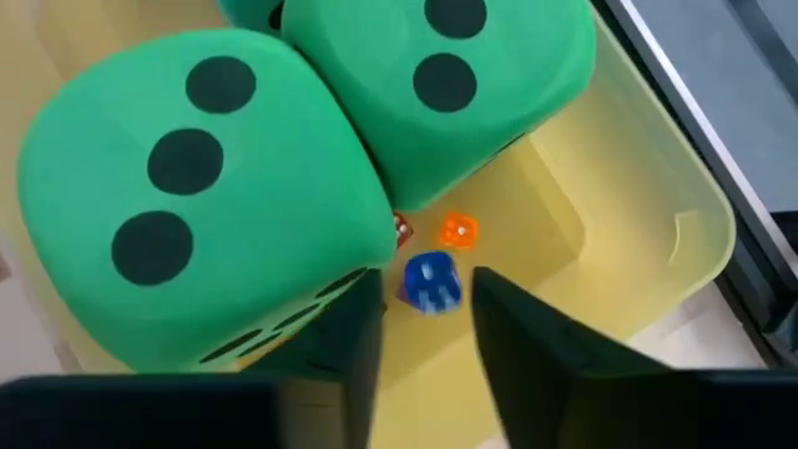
How broad is the orange die @ <458, 236>?
-> 1.7 centimetres
Between the orange die @ <458, 236> and the teal die @ <203, 200>, what's closest to the camera?
(1) the orange die
(2) the teal die
-> 2
